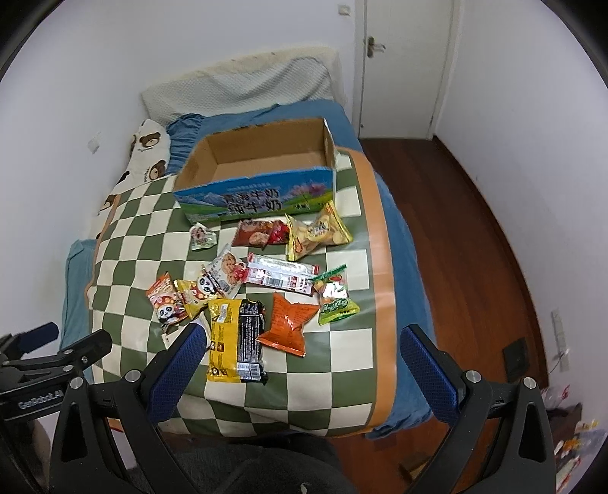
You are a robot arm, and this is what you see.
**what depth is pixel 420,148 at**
It's 1.895 m away.

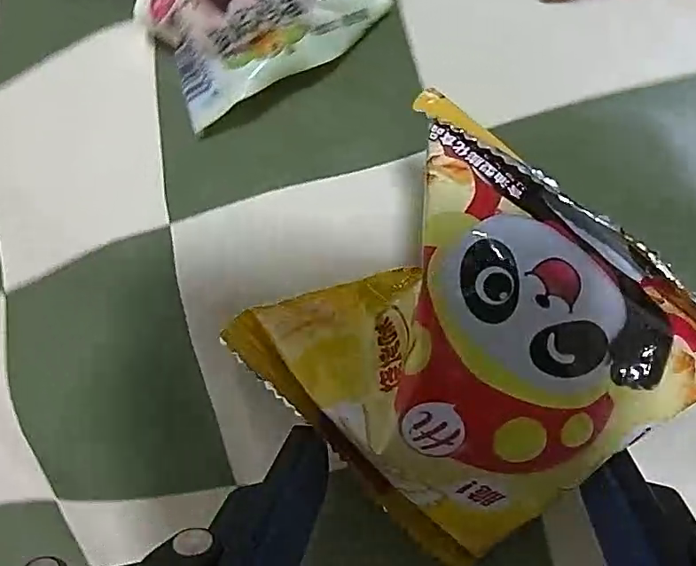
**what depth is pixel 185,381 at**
It's 0.155 m away.

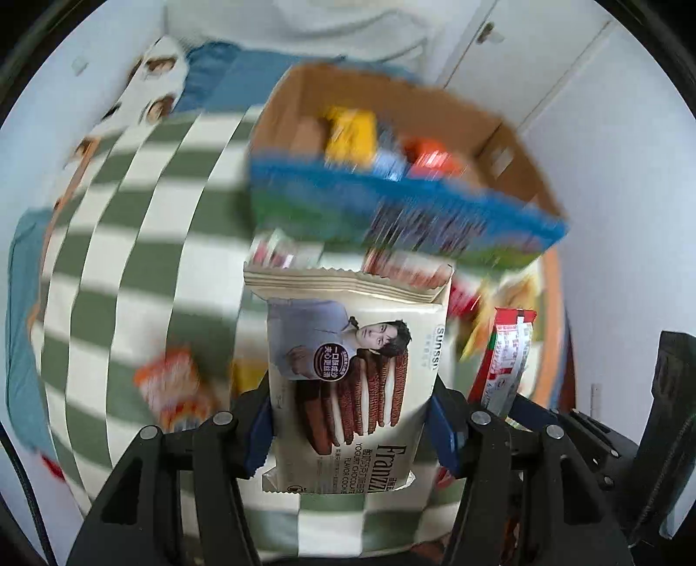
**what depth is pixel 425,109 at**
It's 0.322 m away.

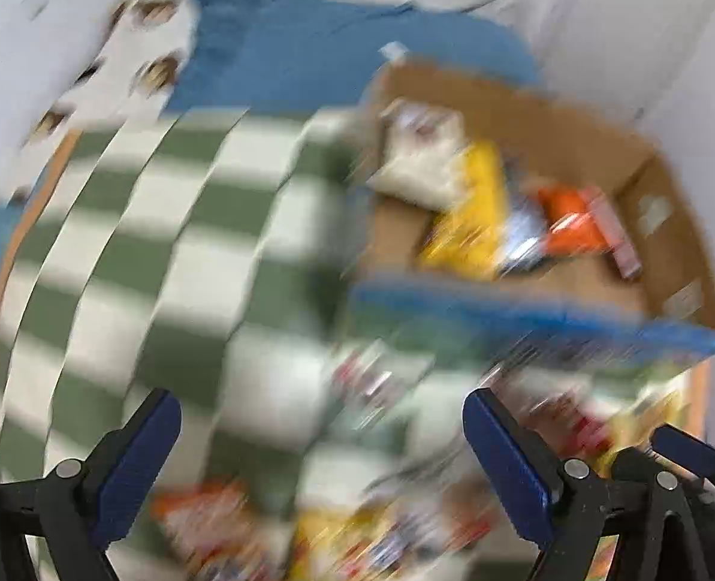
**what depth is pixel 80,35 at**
It's 0.678 m away.

